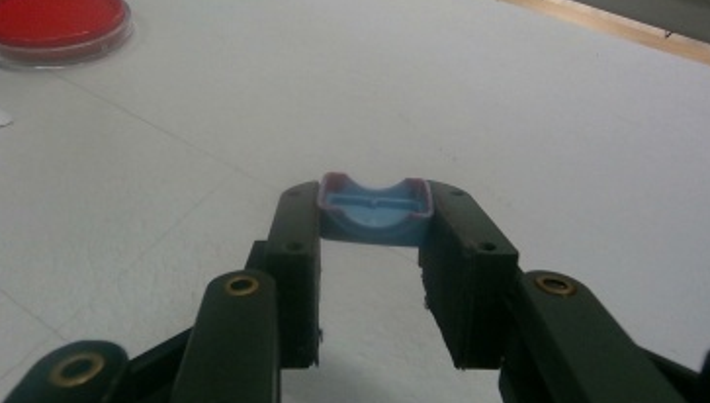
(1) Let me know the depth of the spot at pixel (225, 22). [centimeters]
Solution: About 27.5 cm.
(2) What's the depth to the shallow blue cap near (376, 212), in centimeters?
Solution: About 8.4 cm.
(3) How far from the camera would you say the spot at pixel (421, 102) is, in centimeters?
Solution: About 24.7 cm.
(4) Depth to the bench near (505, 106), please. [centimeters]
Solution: About 25.9 cm.
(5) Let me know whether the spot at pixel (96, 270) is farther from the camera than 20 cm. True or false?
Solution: False.
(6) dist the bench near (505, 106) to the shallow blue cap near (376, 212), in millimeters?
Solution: About 204 mm.
